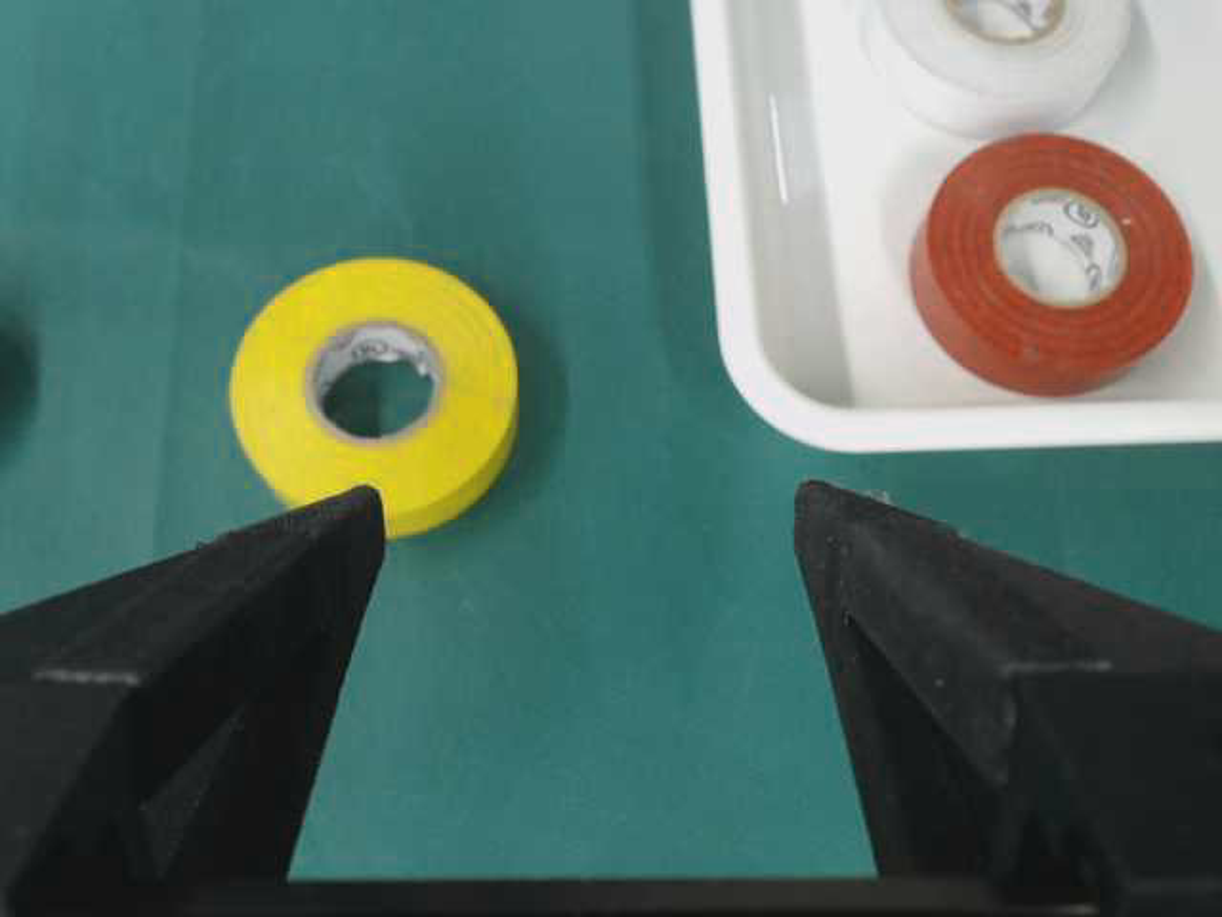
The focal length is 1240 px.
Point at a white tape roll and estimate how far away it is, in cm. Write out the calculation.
Pixel: (986, 67)
Endpoints: (879, 69), (1110, 69)
Size in the image = 1110 - 879 = 231 px
Actual size: about 6.5 cm
Distance from the camera = focal length * actual size / size in the image = 1240 * 6.5 / 231 = 34.9 cm
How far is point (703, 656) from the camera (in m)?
0.315
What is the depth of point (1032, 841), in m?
0.088
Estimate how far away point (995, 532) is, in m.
0.330
